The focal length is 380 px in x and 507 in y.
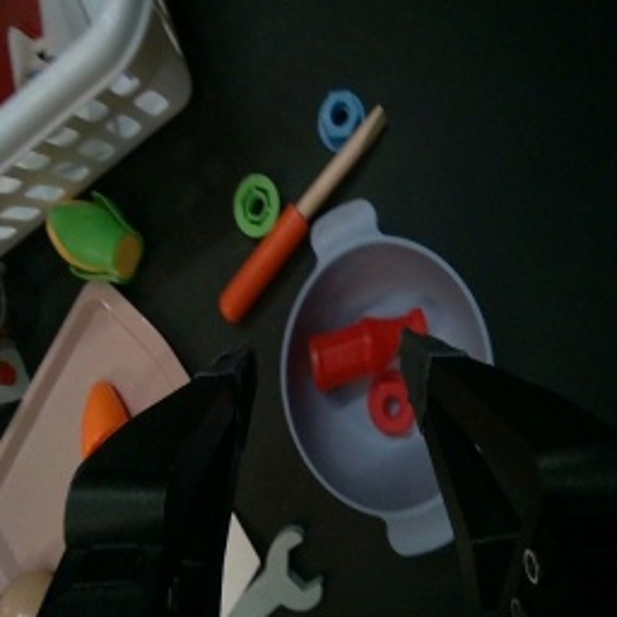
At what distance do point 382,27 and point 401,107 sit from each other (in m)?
0.049

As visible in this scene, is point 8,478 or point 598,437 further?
point 8,478

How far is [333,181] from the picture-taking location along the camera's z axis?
268 mm

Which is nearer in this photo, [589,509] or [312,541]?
[589,509]

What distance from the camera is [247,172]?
0.968ft

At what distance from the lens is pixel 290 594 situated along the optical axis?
10.57 inches

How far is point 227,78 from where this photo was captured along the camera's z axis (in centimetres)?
30.2

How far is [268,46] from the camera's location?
29.6cm

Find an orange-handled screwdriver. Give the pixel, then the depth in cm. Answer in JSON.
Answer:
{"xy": [290, 234], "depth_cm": 26.7}

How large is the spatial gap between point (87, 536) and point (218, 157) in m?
0.262

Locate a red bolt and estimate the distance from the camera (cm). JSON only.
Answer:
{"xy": [360, 353], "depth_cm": 23.7}

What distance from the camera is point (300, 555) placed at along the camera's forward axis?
27.5 cm

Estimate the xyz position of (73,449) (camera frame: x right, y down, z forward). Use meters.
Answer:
(-0.198, 0.089, 0.312)

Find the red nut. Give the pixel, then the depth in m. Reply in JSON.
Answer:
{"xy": [391, 413], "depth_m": 0.254}

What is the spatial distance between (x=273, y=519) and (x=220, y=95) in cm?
25.1

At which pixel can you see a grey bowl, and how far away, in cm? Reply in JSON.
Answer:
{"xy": [386, 471], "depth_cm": 24.1}

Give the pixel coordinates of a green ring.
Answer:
(259, 201)

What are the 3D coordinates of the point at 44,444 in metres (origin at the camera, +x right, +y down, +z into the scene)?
(-0.226, 0.088, 0.318)

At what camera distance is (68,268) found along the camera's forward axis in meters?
0.325

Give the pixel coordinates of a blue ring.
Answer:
[345,116]

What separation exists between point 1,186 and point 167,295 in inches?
4.74

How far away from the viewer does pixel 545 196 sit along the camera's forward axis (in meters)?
0.252
